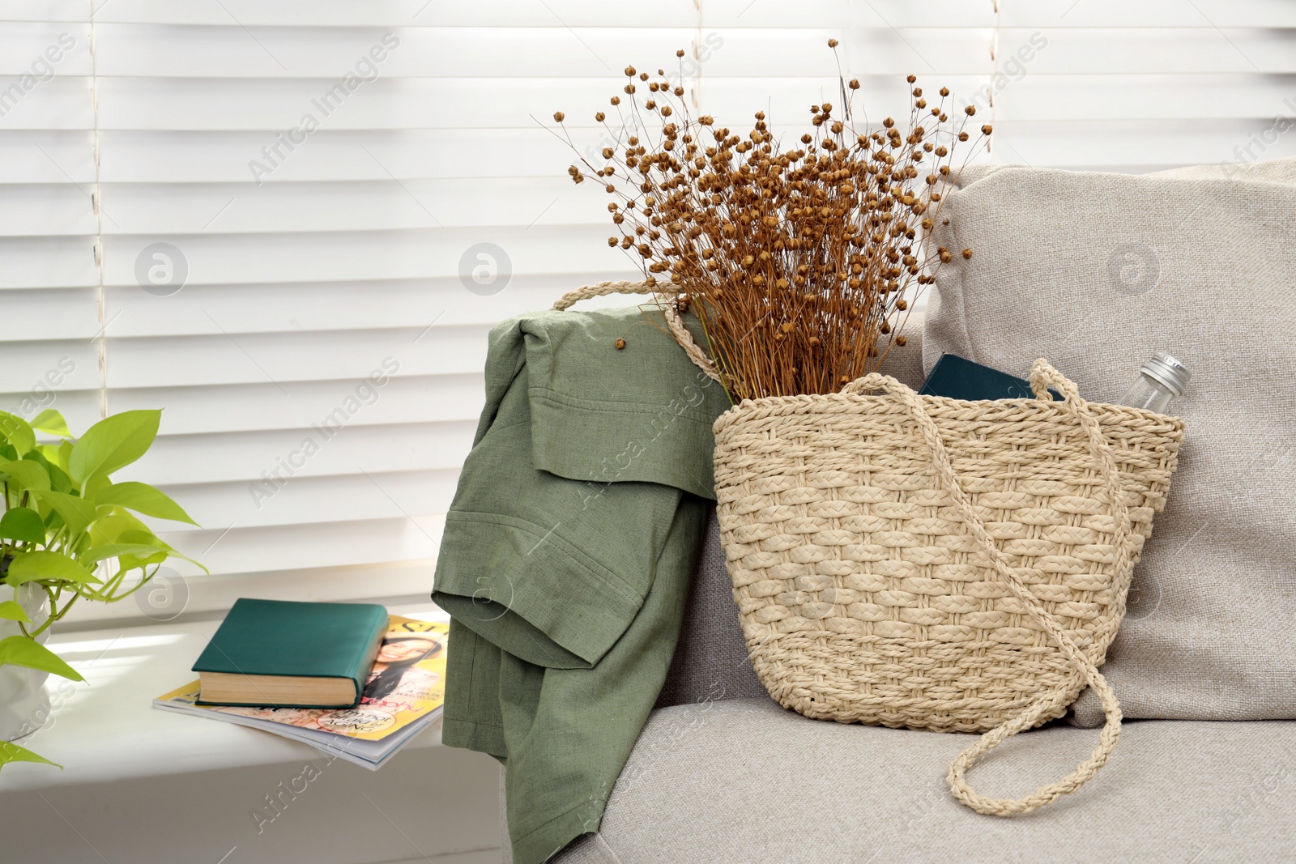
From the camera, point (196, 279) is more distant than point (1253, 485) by thirty-nine centimetres.
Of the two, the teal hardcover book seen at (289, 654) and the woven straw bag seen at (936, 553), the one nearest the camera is the woven straw bag.
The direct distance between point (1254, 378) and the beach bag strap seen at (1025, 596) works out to twenty-nine centimetres.
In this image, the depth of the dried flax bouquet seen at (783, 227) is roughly ninety-nine centimetres.
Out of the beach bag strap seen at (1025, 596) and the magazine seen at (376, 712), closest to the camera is the beach bag strap.
